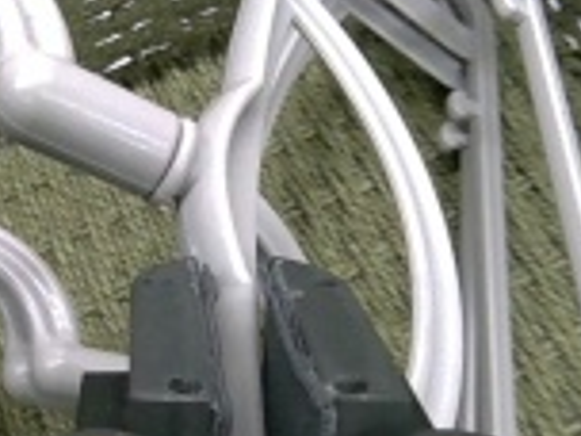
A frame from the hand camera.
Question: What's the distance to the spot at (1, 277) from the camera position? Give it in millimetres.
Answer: 176 millimetres from the camera.

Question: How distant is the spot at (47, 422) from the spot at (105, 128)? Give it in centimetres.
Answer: roughly 16.7 centimetres

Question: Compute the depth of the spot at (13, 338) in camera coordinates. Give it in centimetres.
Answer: 17.7 centimetres, roughly.

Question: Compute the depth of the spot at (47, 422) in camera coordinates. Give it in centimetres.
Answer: Estimated at 24.3 centimetres.

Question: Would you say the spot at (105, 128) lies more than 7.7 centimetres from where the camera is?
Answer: yes

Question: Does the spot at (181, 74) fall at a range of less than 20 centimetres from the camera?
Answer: no

